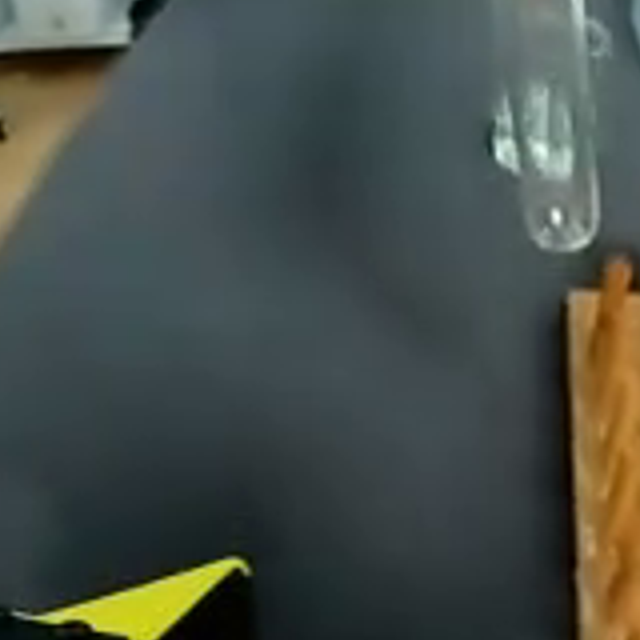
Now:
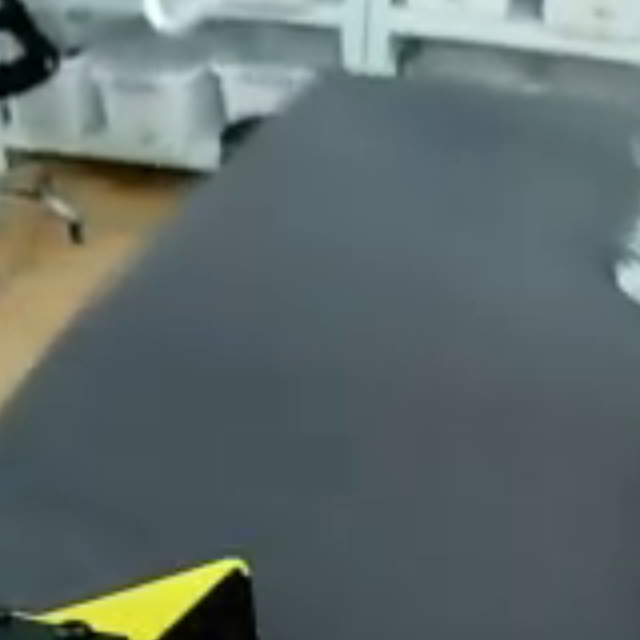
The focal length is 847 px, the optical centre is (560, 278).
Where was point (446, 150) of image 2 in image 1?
[326, 29]
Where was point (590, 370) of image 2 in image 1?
[464, 251]
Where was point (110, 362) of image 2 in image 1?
[19, 305]
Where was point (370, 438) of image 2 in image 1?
[258, 346]
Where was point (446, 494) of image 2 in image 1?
[330, 394]
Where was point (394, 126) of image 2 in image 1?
[275, 10]
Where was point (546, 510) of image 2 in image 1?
[422, 401]
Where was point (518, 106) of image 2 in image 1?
out of view
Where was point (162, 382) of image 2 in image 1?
[67, 317]
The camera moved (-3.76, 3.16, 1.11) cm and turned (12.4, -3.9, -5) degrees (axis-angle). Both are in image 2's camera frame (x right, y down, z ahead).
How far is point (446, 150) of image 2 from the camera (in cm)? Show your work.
Same point in image 1: (326, 29)
Lens distortion: too large to triangulate
Estimated depth ≈ 64.4 cm
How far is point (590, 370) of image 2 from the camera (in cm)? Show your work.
Same point in image 1: (464, 251)
Lens distortion: small
Corrected for the turn = (464, 251) rotated by (-12.4, 3.9, 5) degrees = (516, 430)
Disparity in x = 516 - 590 = -74 px
Pixels from centre = 516 - 560 = -44 px
Depth = (focal length · move right - pixels from centre · move ahead) / disparity = (847 · (-3.76) - (-44) · 1.11) / (-74) = (-3184.72 - (-48.84)) / (-74) = -3135.88 / (-74) = 42.4 cm
